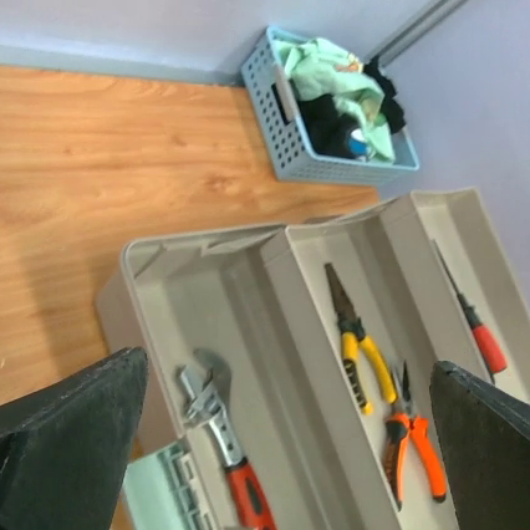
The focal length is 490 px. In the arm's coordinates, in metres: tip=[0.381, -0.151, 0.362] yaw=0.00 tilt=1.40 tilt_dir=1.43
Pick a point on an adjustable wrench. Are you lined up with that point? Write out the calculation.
Adjustable wrench: pixel (208, 395)
Where the gripper would land, going straight down: (21, 474)
Error right in the picture ≈ 0.157 m
Error up in the picture ≈ 0.096 m
Picture right, in the arm's axes = (cos(yaw), sin(yaw)) = (cos(0.00), sin(0.00)) = (1.000, 0.000)
Picture up, in the arm's axes = (-sin(yaw), cos(yaw)) = (0.000, 1.000)
Move = error right * picture right + error up * picture up = 0.157 * (1.000, 0.000) + 0.096 * (0.000, 1.000) = (0.157, 0.096) m
New position = tip + move = (0.381, -0.151) + (0.157, 0.096) = (0.538, -0.055) m
Length of the move = sqrt(0.157^2 + 0.096^2) = 0.184 m
Lined up (within 0.02 m)? 0.184 >= 0.02, so no
